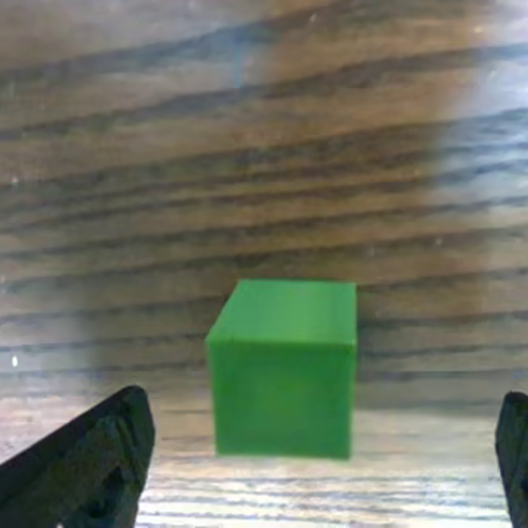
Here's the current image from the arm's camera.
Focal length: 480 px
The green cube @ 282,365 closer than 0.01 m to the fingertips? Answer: no
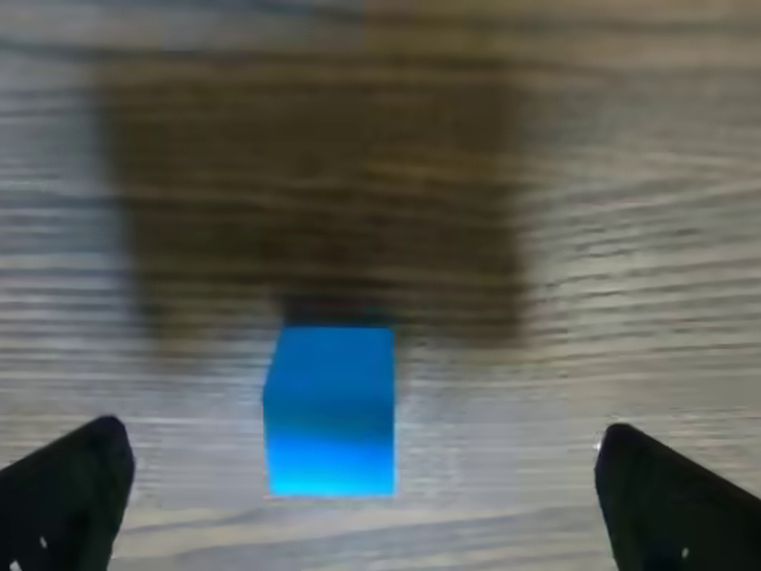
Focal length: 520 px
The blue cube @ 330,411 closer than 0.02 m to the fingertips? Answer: yes
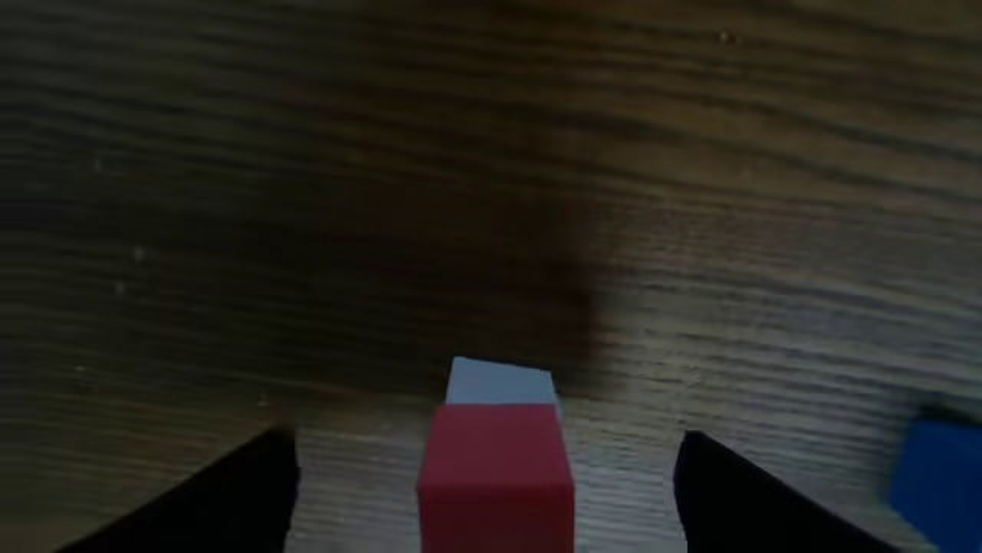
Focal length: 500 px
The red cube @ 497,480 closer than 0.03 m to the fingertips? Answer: yes
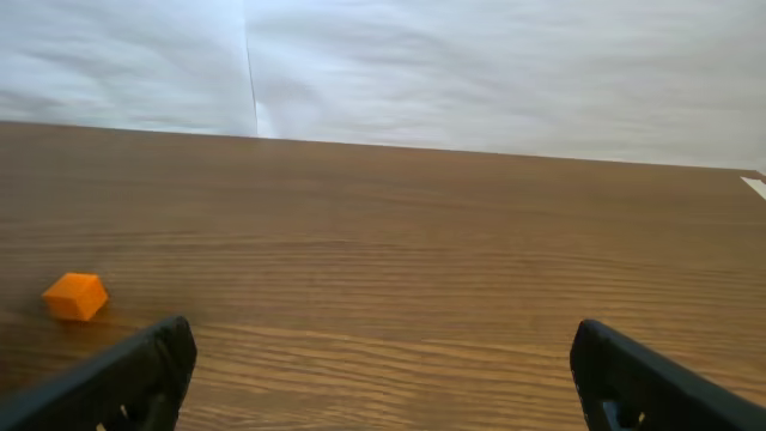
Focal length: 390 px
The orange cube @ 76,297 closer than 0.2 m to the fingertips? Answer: no
